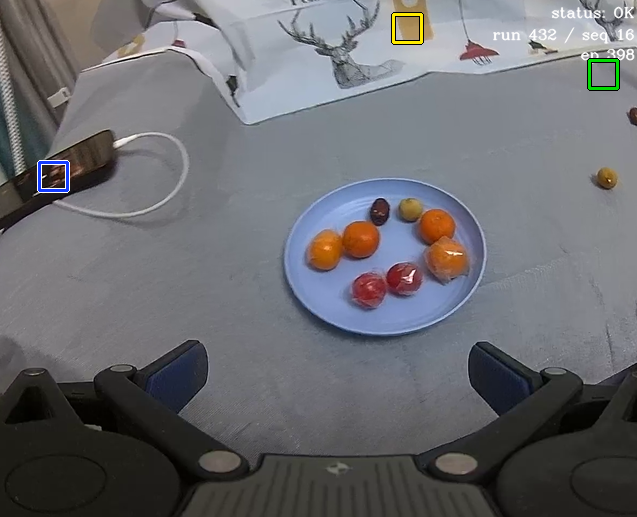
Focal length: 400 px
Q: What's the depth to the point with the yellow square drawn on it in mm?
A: Roughly 651 mm
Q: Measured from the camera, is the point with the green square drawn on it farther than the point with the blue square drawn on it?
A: Yes
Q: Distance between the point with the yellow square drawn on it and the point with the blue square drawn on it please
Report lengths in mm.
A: Roughly 641 mm
